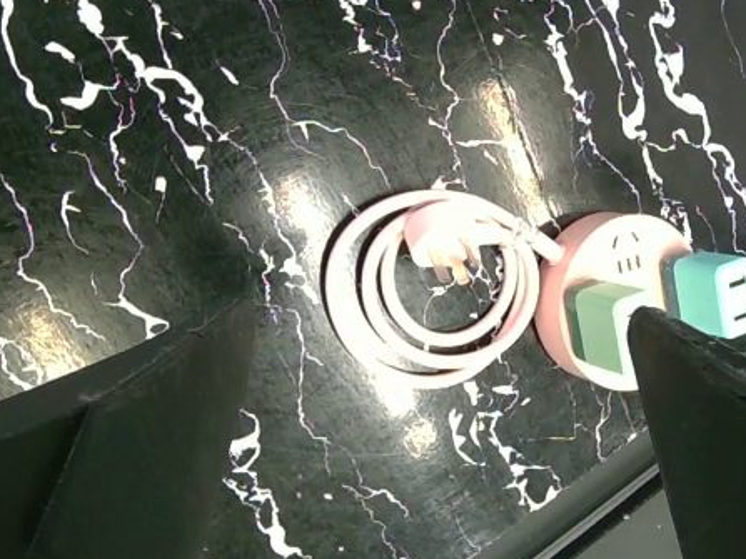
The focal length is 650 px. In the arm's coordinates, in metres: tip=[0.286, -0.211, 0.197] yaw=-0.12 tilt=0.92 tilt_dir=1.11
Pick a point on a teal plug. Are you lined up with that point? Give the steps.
Teal plug: at (713, 286)
Where the gripper would land if lowered straight down: (295, 269)
Gap right in the picture ≈ 0.199 m
Gap up in the picture ≈ -0.007 m
Picture right, in the arm's axes = (cos(yaw), sin(yaw)) = (cos(-0.12), sin(-0.12)) = (0.993, -0.120)
Picture up, in the arm's axes = (-sin(yaw), cos(yaw)) = (0.120, 0.993)
Move = gap right × picture right + gap up × picture up = 0.199 × (0.993, -0.120) + (-0.007) × (0.120, 0.993) = (0.197, -0.031) m
Goal = tip + move = (0.286, -0.211) + (0.197, -0.031) = (0.483, -0.242) m
Length of the move = √(0.197² + (-0.031)²) = 0.199 m
Lined up (within 0.02 m)? 0.199 ≥ 0.02, so no
